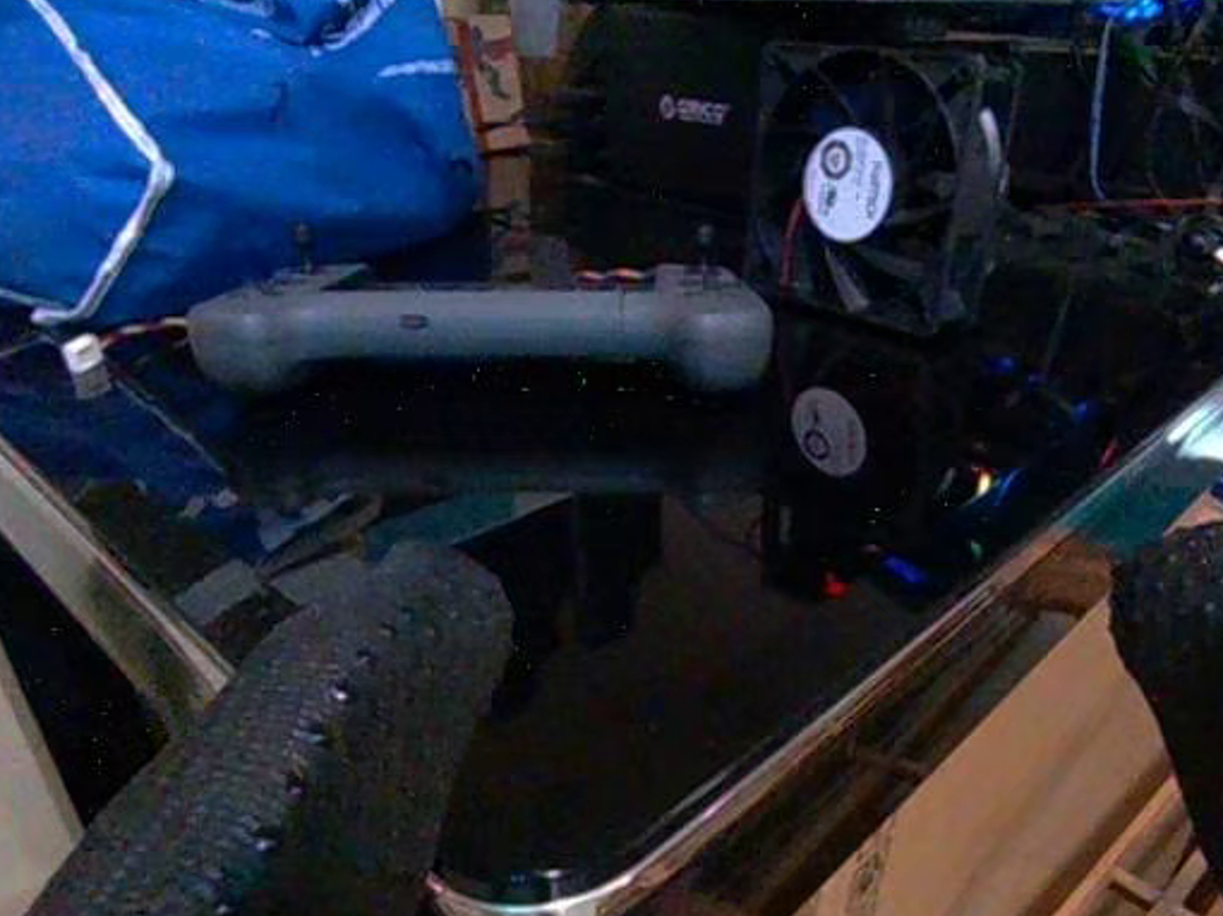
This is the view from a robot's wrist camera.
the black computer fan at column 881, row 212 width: 112 mm
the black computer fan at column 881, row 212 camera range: 421 mm
